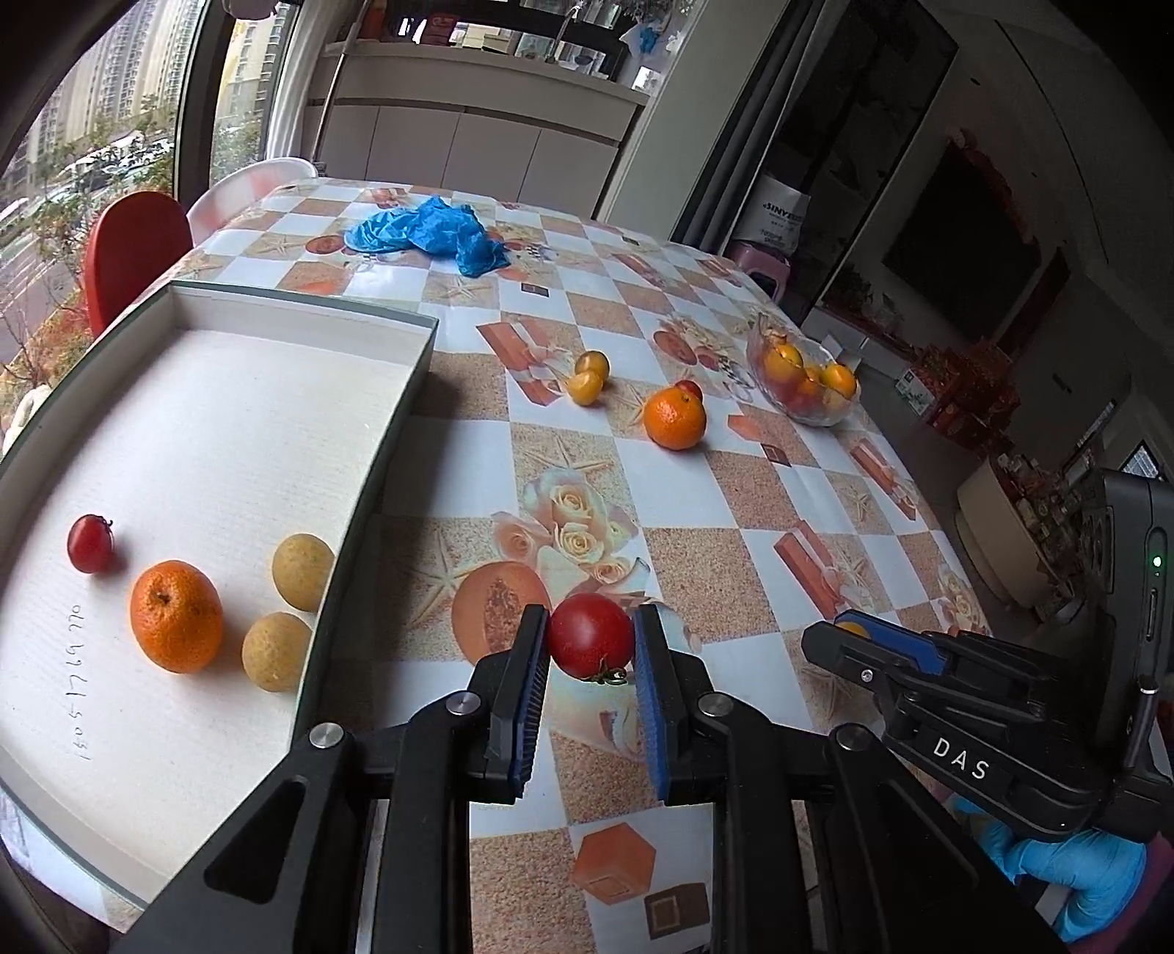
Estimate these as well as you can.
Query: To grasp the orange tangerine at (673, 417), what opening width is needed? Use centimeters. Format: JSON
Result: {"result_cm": 4.0}
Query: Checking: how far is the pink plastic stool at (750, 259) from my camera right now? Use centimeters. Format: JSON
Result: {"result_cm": 156.1}
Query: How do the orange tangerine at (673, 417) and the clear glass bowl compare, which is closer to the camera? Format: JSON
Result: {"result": "orange tangerine"}
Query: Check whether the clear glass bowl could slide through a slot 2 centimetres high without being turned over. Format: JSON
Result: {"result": false}
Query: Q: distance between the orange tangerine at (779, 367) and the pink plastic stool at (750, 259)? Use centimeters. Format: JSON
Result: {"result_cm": 156.4}
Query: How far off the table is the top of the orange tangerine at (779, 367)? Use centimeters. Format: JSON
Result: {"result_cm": 4.6}
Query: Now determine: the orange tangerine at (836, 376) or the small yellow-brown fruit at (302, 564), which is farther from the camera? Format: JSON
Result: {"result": "orange tangerine"}
